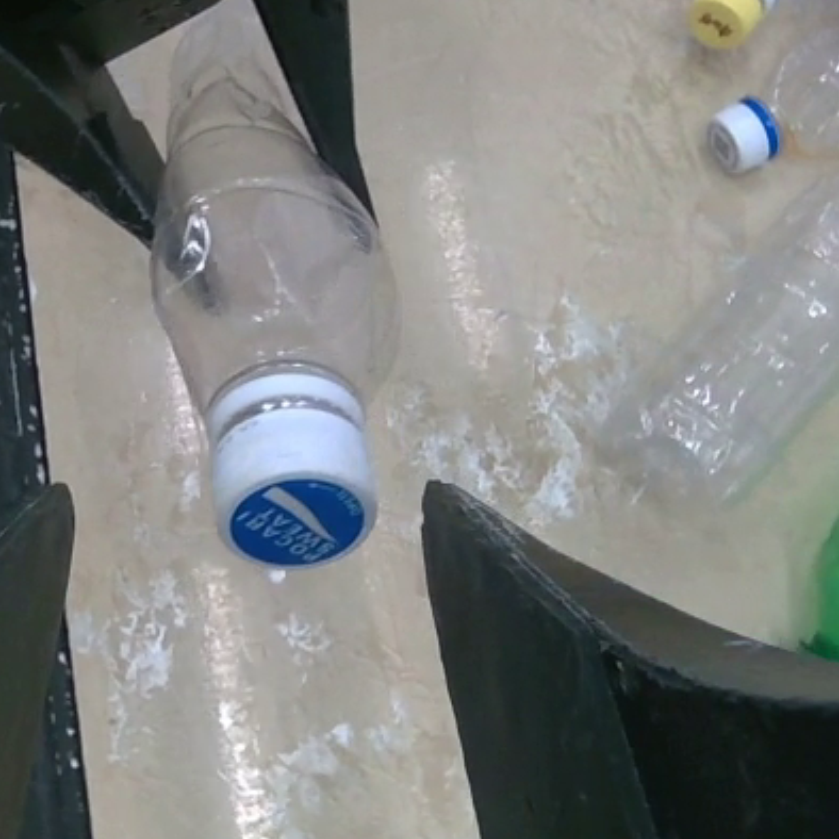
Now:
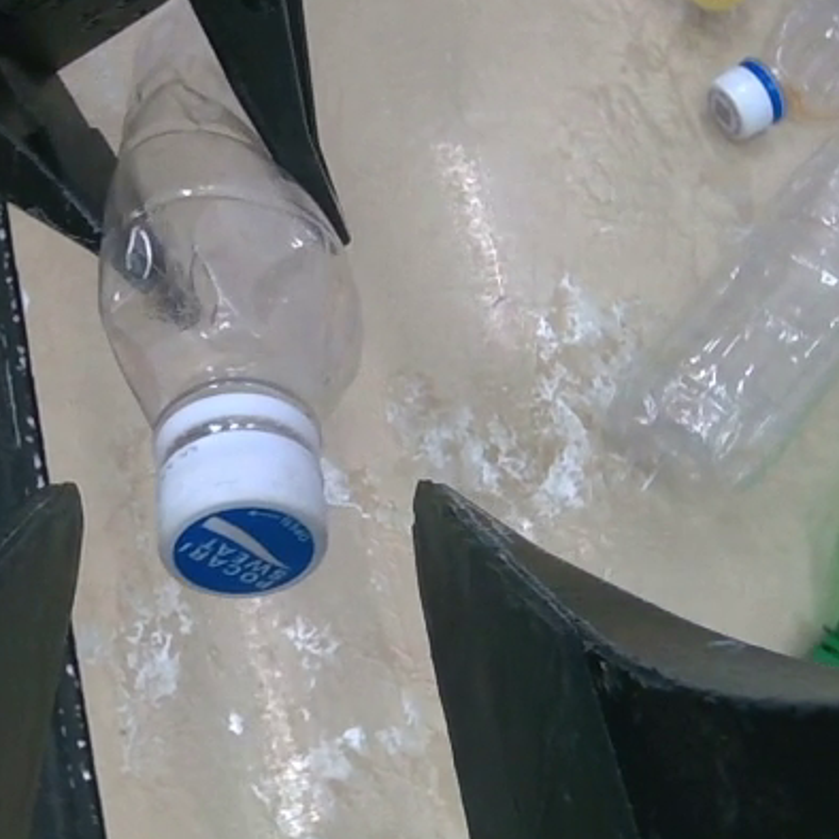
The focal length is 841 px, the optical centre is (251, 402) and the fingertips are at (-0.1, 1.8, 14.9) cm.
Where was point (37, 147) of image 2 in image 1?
[97, 133]
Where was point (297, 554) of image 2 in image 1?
[346, 528]
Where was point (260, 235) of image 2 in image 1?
[313, 227]
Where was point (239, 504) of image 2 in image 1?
[300, 476]
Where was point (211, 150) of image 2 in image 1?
[266, 145]
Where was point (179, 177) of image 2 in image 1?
[237, 169]
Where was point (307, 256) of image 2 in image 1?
[355, 250]
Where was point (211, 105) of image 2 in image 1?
[261, 104]
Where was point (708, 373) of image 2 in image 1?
[702, 392]
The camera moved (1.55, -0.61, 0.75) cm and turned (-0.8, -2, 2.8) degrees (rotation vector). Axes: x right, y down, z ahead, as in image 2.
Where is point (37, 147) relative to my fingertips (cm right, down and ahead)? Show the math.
Same point in image 1: (97, 133)
Lens distortion: small
Without the rotation = (97, 133) rotated by (0.8, 2, -2.8) degrees = (113, 129)
Disparity in x = 113 - 37 = 76 px
Pixels from centre = 113 - 251 = -138 px
Depth = (focal length · move right - pixels from centre · move ahead) / disparity = (841 · 1.55 - (-138) · 0.75) / 76 = (1303.55 - (-103.5)) / 76 = 1407.05 / 76 = 18.5 cm
Right of the camera = (x - centre x) · depth / focal length = (37 - 251) · 18.5 / 841 = -4.7 cm
Down from the camera = (y - centre y) · depth / focal length = (147 - 402) · 18.5 / 841 = -5.6 cm
Offset = (right, down, depth) - fingertips = (-4.7, -5.6, 18.5) - (-0.1, 1.8, 14.9) = (-4.6, -7.4, 3.6) cm
If I closed now, would that point be between the fingertips? no
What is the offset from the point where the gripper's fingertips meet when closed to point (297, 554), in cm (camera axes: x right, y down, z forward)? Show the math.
Same point in image 1: (346, 528)
Lens distortion: small
Without the rotation = (346, 528) rotated by (0.8, 2, -2.8) degrees = (381, 511)
Disparity in x = 381 - 297 = 84 px
Pixels from centre = 381 - 251 = 130 px
Depth = (focal length · move right - pixels from centre · move ahead) / disparity = (841 · 1.55 - 130 · 0.75) / 84 = (1303.55 - 97.5) / 84 = 1206.05 / 84 = 14.4 cm
Right of the camera = (x - centre x) · depth / focal length = (297 - 251) · 14.4 / 841 = 0.8 cm
Down from the camera = (y - centre y) · depth / focal length = (554 - 402) · 14.4 / 841 = 2.6 cm
Offset = (right, down, depth) - fingertips = (0.8, 2.6, 14.4) - (-0.1, 1.8, 14.9) = (0.9, 0.8, -0.5) cm
If I closed now, would that point be between the fingertips? yes
